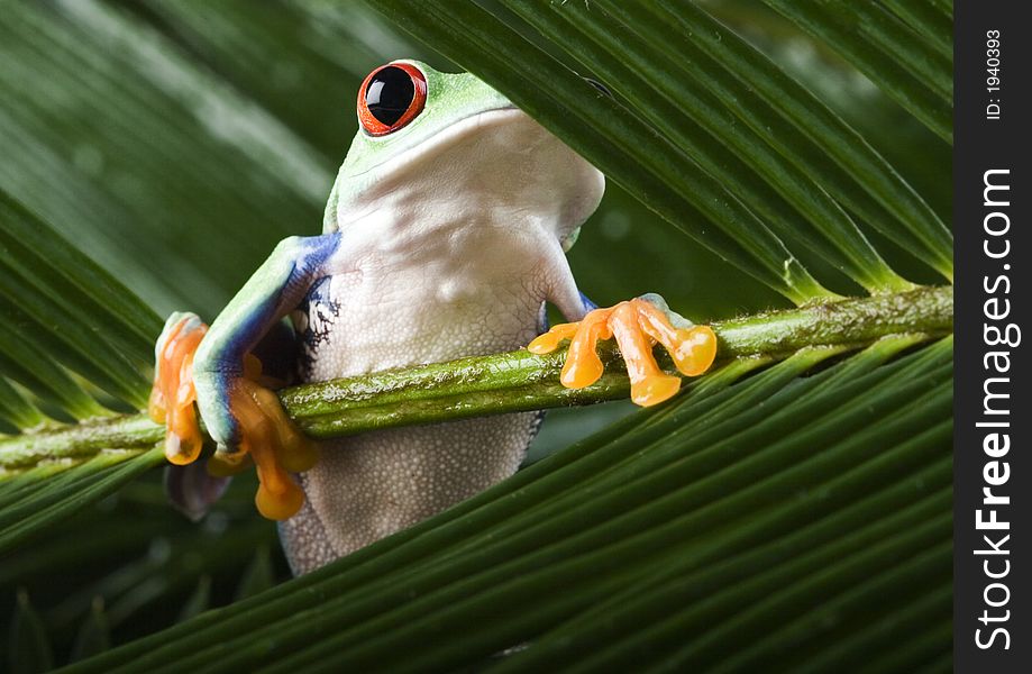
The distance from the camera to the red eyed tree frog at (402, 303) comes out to 14 centimetres.
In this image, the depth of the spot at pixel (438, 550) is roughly 11 centimetres.
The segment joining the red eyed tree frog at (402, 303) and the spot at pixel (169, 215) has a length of 4 centimetres.
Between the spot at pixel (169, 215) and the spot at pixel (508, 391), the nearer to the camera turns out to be the spot at pixel (508, 391).
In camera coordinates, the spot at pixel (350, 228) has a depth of 14 centimetres.
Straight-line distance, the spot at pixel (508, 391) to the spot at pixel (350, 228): 3 centimetres.
